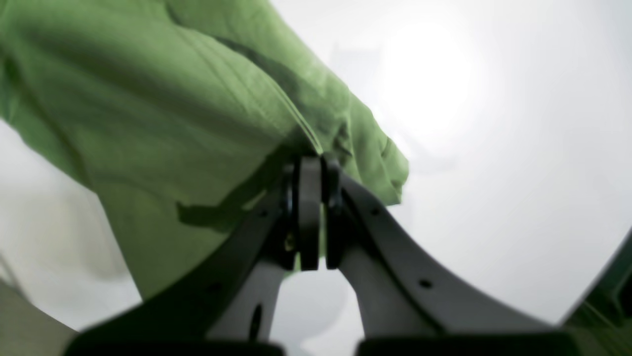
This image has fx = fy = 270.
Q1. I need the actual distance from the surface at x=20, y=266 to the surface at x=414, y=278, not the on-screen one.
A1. Approx. 0.281 m.

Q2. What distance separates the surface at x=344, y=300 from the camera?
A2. Approx. 0.264 m.

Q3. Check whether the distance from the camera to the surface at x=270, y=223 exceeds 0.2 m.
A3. No.

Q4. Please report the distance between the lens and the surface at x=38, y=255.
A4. Approx. 0.197 m.

